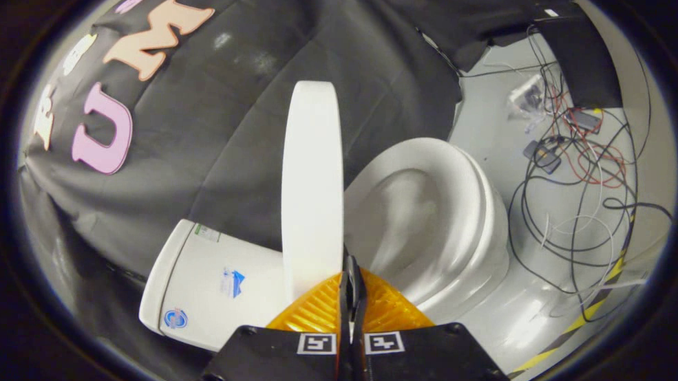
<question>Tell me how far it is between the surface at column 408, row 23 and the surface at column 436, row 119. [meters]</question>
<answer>About 0.528 meters, straight-line.</answer>
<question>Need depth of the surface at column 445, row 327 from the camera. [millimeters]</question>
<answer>It's 65 millimeters away.</answer>
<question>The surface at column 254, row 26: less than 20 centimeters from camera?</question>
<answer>no</answer>
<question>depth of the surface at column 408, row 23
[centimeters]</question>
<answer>67.9 centimeters from the camera.</answer>
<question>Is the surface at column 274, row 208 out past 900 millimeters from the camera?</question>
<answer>no</answer>
